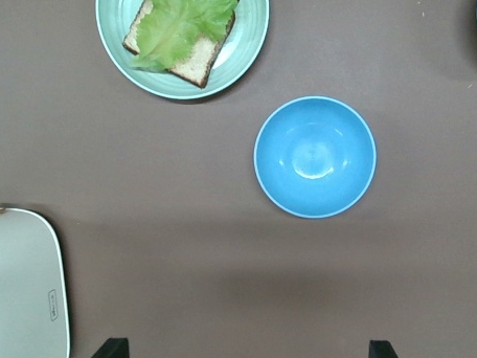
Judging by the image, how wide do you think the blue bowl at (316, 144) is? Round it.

about 14 cm

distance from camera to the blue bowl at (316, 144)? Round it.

about 49 cm

